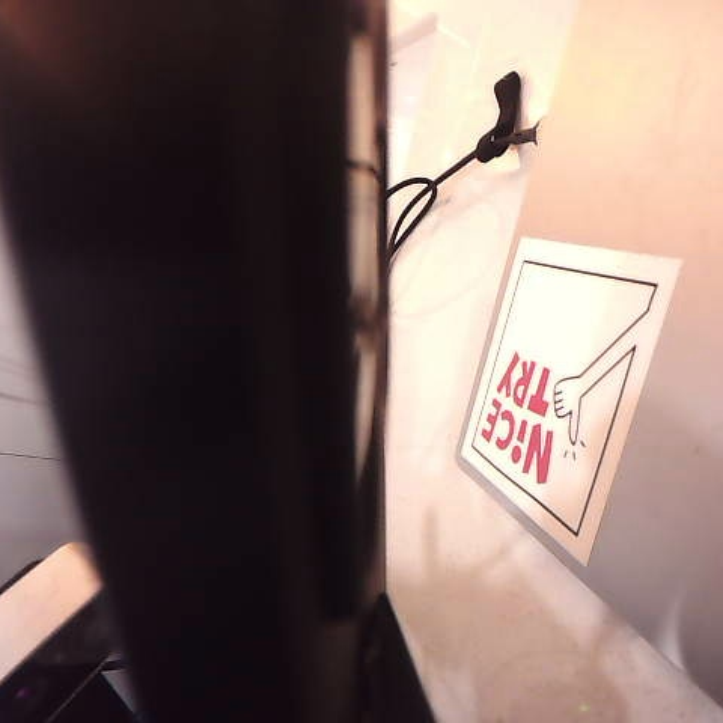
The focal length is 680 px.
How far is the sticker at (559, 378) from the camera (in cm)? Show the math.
Real span ≈ 9.3 cm
Edges: (518, 512), (600, 247)
Apparent span = √((600 − 518)² + (512 − 247)²) = 277 px
Distance = focal length × real span ÷ apparent span = 680 × 9.3 ÷ 277 = 22.8 cm
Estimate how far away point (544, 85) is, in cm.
31.6
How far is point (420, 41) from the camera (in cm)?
49.3
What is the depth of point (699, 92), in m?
0.190
